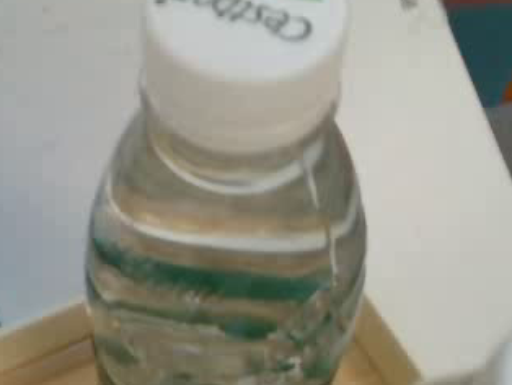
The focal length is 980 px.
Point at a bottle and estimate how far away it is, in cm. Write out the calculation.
Location: (225, 256)
Opposite edges: (88, 247), (364, 247)
Size in pixels = 364 − 88 = 276 px
Real size ≈ 5.3 cm
Distance = focal length × real size / size in pixels = 980 × 5.3 / 276 = 18.8 cm
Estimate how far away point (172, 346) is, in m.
0.193
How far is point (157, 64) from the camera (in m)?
0.144
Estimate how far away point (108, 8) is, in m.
0.409
